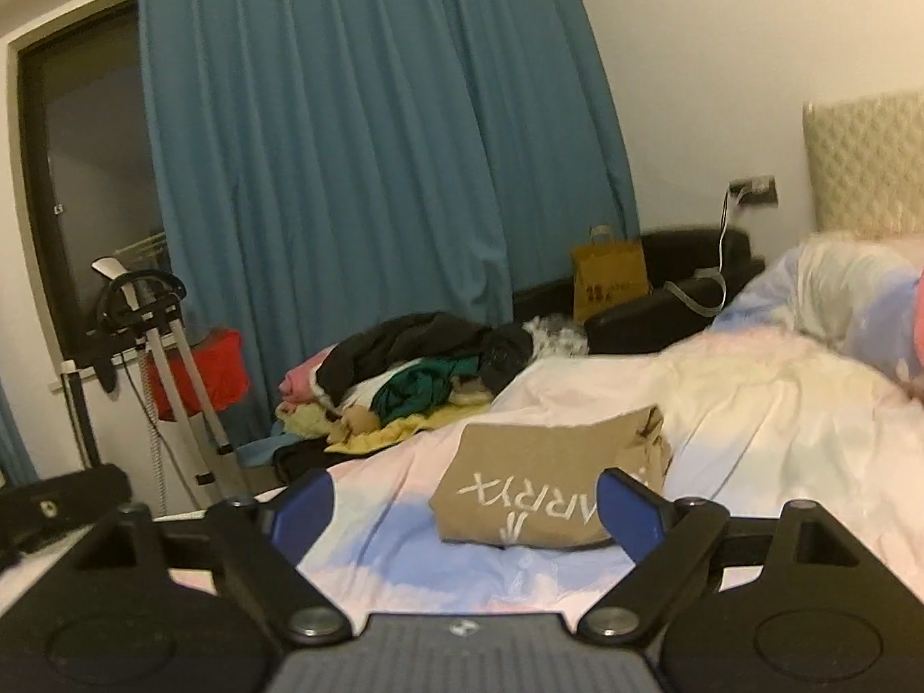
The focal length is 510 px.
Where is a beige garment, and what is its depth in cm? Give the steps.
Position in the image: (516, 485)
Opposite edges: (433, 495), (667, 471)
Size in pixels = sqrt((667 - 433)**2 + (495 - 471)**2) = 235 px
Real size ~ 25.1 cm
Depth = focal length * real size / size in pixels = 510 * 25.1 / 235 = 54.5 cm
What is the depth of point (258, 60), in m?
1.447
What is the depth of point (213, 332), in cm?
128.7
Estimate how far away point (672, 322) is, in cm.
128.2
